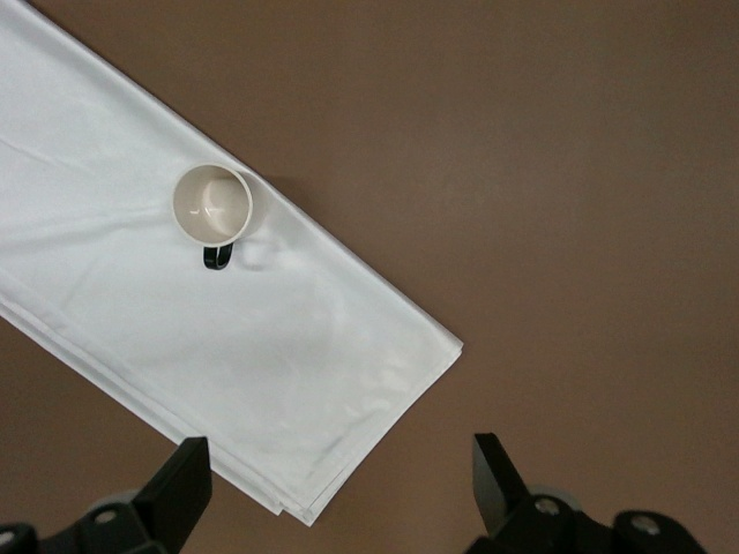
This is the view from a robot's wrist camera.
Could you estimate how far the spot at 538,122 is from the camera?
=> 56.6 centimeters.
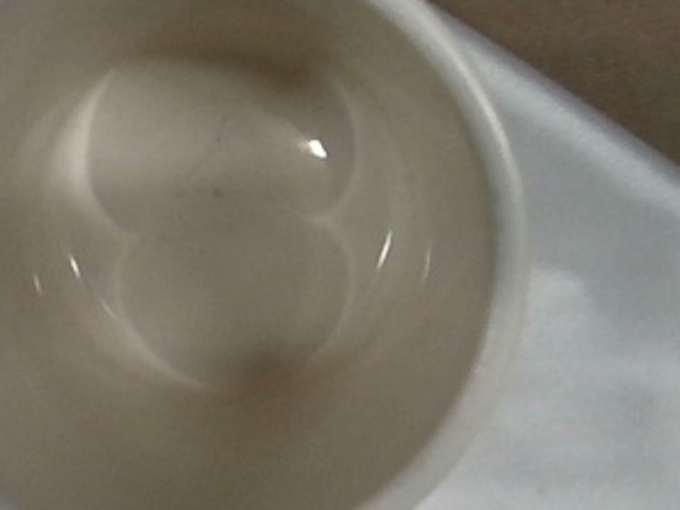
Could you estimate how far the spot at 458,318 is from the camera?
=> 15.8 centimeters.
